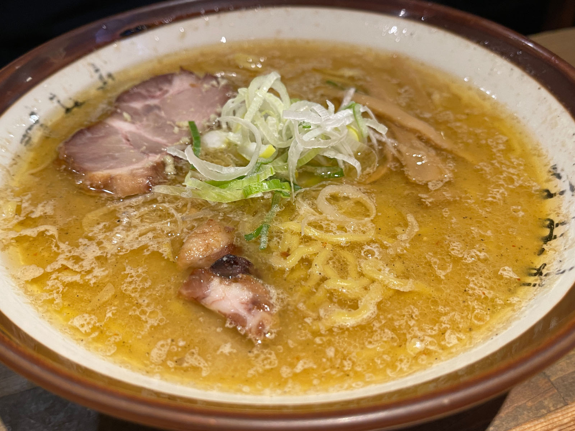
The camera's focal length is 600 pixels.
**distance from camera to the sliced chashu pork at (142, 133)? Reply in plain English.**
The estimated depth of the sliced chashu pork at (142, 133) from the camera is 21.5 cm.

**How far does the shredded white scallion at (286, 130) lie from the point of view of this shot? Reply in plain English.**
The camera is separated from the shredded white scallion at (286, 130) by 20.2 cm.

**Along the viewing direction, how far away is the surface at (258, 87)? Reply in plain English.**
From the lens, the surface at (258, 87) is about 21.0 cm away.

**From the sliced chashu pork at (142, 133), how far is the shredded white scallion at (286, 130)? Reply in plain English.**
The segment joining the sliced chashu pork at (142, 133) and the shredded white scallion at (286, 130) has a length of 5.3 cm.

